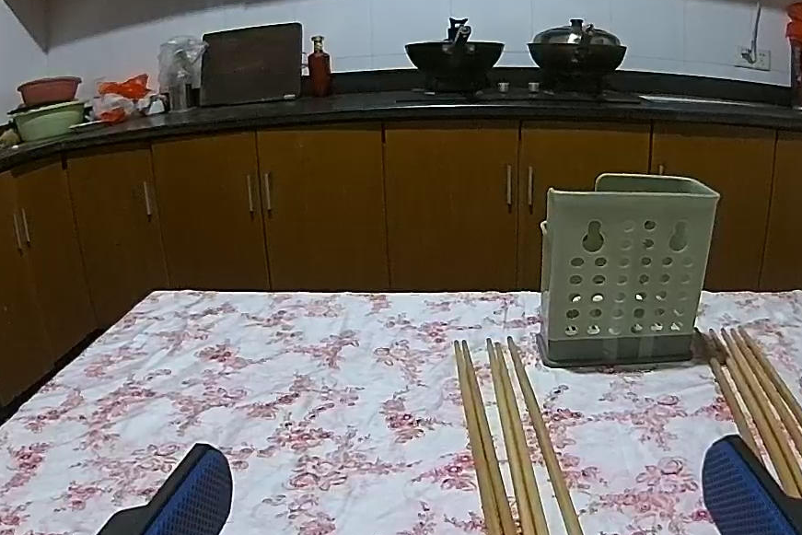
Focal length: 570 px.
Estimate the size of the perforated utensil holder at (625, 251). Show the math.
Actual span ~ 15.7 cm
Edge pixels: (627, 363), (631, 175)
Apparent span = sqrt((631 - 627)**2 + (363 - 175)**2) = 188 px
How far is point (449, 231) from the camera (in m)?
1.639
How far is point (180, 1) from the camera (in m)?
1.907
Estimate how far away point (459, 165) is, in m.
1.570
